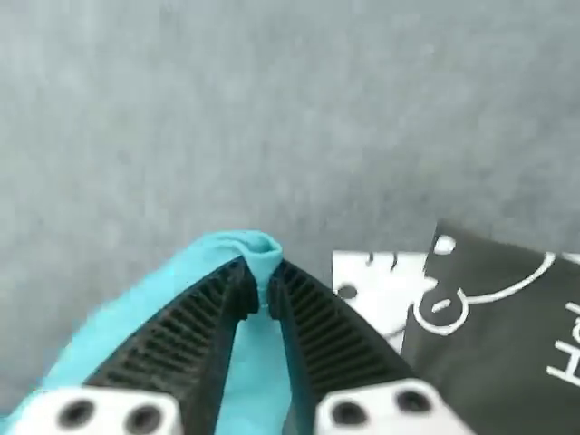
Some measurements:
pixel (x=537, y=150) distance from viewpoint (mm): 254
est. distance pixel (x=93, y=34) to pixel (x=325, y=330) (mm): 264
depth to pixel (x=36, y=363) (mm): 250
depth at pixel (x=40, y=182) (mm): 263
